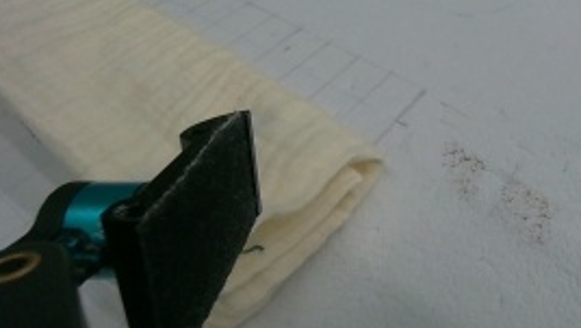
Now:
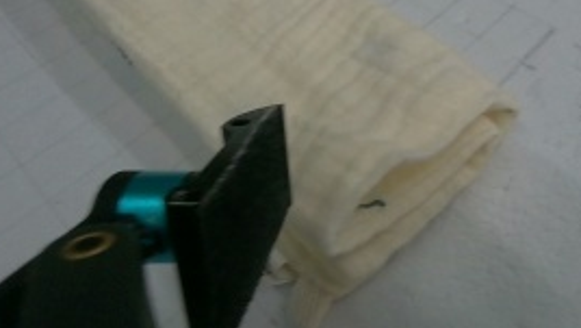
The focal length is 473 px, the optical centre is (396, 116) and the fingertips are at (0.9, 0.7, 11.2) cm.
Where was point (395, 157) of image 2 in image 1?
[269, 211]
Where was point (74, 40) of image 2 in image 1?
out of view
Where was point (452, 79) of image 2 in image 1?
[320, 140]
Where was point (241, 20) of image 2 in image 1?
[145, 100]
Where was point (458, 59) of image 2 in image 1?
[330, 122]
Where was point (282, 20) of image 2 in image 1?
[181, 98]
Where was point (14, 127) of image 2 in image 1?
out of view
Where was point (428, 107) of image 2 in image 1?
[298, 168]
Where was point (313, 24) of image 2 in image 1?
[207, 100]
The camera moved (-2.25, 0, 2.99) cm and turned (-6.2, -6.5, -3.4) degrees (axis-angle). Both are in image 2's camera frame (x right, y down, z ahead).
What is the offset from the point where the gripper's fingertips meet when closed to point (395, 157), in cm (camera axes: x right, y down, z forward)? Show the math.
In image 1: (269, 211)
Lens distortion: small
Without the rotation = (269, 211) rotated by (6.2, 6.5, 3.4) degrees = (323, 151)
Shift in x = 323 − 395 = -72 px
Pixels from centre = 323 − 396 = -73 px
Depth = (focal length × move right − pixels from centre × move ahead) ÷ shift = (473 × (-2.25) − (-73) × 2.99) ÷ (-72) = (-1064.25 − (-218.27)) ÷ (-72) = -845.98 ÷ (-72) = 11.7 cm
Right of the camera = (x − centre x) × depth ÷ focal length = (395 − 396) × 11.7 ÷ 473 = 0.0 cm
Down from the camera = (y − centre y) × depth ÷ focal length = (157 − 116) × 11.7 ÷ 473 = 1.0 cm
Offset = (right, down, depth) − fingertips = (0.0, 1.0, 11.7) − (0.9, 0.7, 11.2) = (-0.9, 0.3, 0.5) cm
Between the fingers? yes
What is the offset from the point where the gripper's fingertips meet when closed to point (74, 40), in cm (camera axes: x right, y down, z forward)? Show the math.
In image 1: out of view, so can't triangulate
Estimated depth ≈ 18.5 cm
Right of the camera = (x − centre x) × depth ÷ focal length = (74 − 396) × 18.5 ÷ 473 = -12.6 cm
Down from the camera = (y − centre y) × depth ÷ focal length = (40 − 116) × 18.5 ÷ 473 = -3.0 cm
Offset = (right, down, depth) − fingertips = (-12.6, -3.0, 18.5) − (0.9, 0.7, 11.2) = (-13.5, -3.7, 7.3) cm
Between the fingers? no
